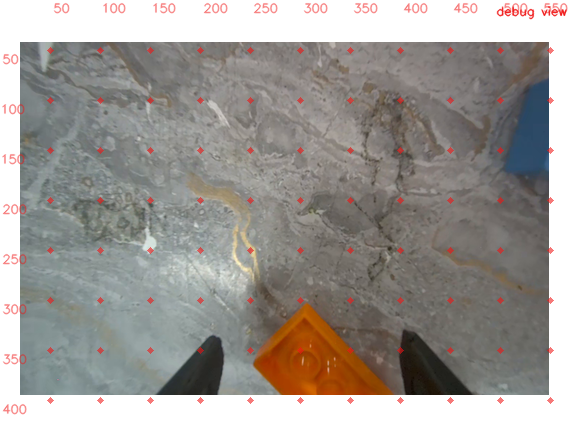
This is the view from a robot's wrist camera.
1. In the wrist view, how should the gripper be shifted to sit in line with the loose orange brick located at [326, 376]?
Right: 0.9 cm and down: 1.8 cm.
